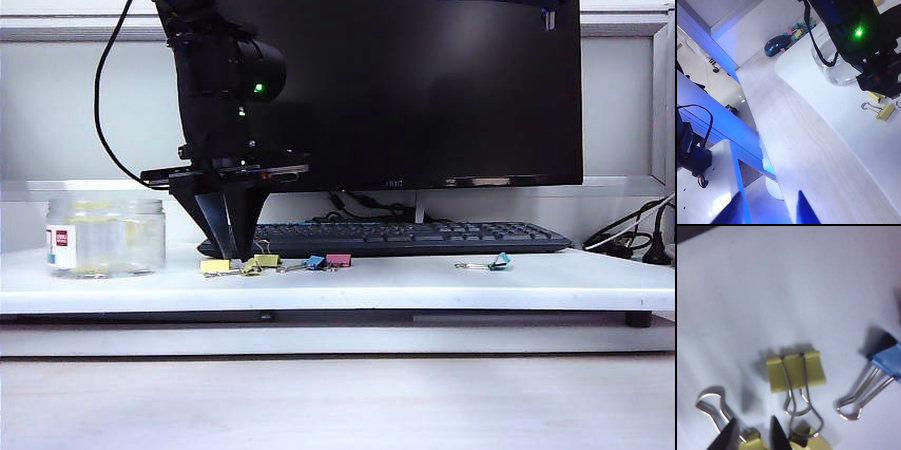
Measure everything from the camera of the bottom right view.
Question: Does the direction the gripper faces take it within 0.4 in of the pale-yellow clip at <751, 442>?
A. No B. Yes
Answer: A

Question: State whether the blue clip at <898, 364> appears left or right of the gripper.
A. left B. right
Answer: B

